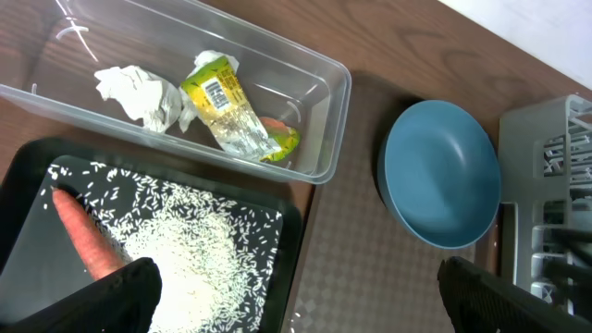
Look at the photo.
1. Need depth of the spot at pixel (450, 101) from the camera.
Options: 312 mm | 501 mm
501 mm
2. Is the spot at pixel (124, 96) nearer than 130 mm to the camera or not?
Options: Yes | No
No
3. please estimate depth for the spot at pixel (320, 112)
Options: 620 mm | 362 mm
362 mm
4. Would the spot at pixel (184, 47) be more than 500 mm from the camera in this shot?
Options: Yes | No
No
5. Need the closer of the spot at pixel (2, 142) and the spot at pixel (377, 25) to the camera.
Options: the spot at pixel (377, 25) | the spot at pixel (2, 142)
the spot at pixel (2, 142)
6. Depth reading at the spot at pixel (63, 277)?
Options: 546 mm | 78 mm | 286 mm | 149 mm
286 mm
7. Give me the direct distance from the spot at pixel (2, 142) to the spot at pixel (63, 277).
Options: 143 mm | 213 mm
143 mm
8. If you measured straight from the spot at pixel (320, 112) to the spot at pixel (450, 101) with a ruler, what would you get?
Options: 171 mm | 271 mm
271 mm
